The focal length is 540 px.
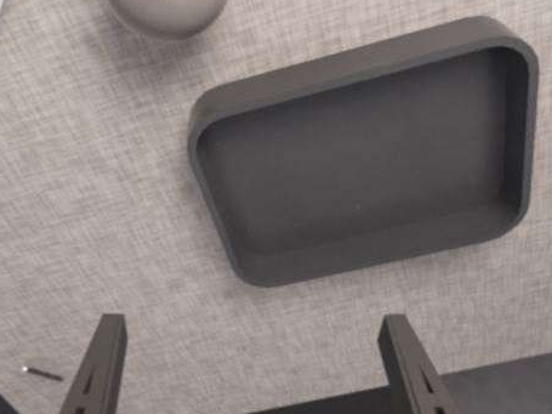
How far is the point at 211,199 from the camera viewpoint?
1.182 ft

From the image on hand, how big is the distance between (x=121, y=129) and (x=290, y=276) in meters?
0.166

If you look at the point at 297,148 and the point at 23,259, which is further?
the point at 23,259

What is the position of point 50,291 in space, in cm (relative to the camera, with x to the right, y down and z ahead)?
(-19.1, 7.2, 44.6)

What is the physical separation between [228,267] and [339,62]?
0.643 ft

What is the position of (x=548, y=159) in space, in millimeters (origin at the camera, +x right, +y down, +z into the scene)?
(196, -34, 408)

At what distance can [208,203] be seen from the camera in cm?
36.2

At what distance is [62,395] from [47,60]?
361 millimetres

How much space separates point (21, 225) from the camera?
1.312 feet

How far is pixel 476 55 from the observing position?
0.348 meters

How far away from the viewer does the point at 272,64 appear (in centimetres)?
34.1

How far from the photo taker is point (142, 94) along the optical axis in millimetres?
344

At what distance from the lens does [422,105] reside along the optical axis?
0.366 metres

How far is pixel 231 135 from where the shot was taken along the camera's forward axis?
0.366 m

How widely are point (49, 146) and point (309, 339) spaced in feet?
0.959
